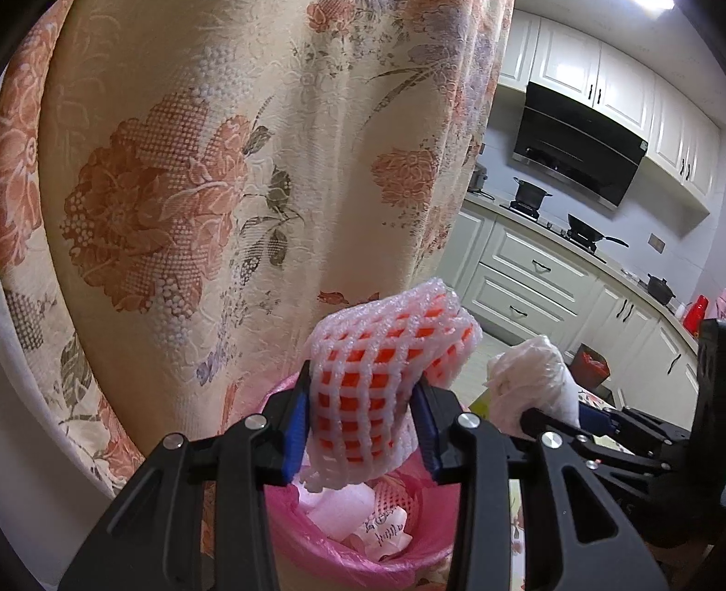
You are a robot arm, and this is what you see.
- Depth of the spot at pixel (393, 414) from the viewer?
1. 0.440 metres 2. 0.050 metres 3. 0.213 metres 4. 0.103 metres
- 4
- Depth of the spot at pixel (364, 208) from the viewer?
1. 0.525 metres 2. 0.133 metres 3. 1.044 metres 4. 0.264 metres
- 4
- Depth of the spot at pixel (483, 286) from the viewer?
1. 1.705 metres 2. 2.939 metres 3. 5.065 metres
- 1
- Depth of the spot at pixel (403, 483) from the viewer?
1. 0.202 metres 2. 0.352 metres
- 2
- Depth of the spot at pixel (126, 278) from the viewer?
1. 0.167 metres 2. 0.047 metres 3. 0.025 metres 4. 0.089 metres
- 4
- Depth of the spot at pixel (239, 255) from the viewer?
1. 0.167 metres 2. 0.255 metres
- 1
